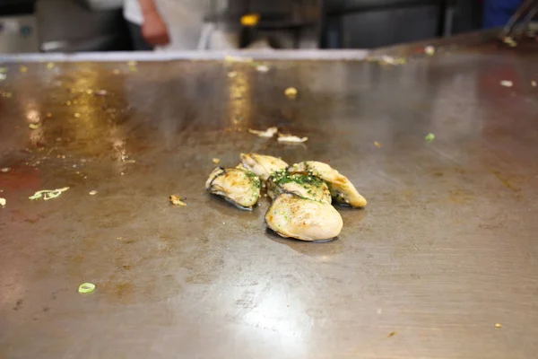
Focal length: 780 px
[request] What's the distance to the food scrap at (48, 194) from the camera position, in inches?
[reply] 28.0 in.
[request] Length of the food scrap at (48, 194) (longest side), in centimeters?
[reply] 3.8 cm.
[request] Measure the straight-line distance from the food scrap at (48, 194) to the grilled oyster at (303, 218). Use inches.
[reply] 9.5 in.
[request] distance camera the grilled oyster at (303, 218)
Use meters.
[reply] 0.632 m.
